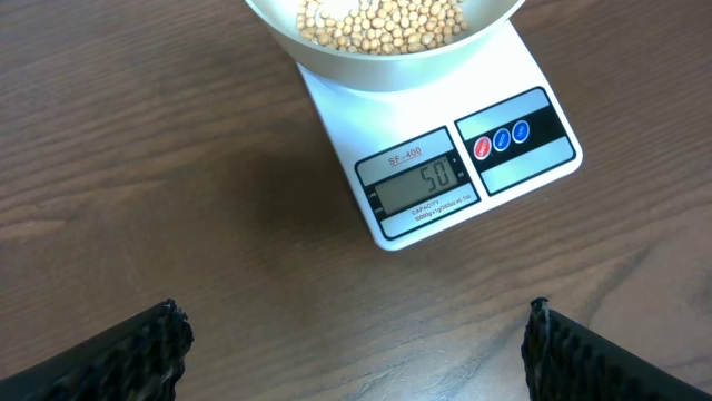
depth of the spot at <312, 124> (cm):
26.5
depth at the spot at <490, 266> (cm):
23.8
the spot at <285, 215> camera distance (cm):
25.0
the spot at <62, 319> z-depth (cm):
23.8
further back: the spot at <52, 54> or the spot at <513, 314>:
spot at <52, 54>
the spot at <534, 184> range from camera (cm):
23.6
Distance (the spot at <490, 266>, the spot at <52, 54>) (cm):
37.1
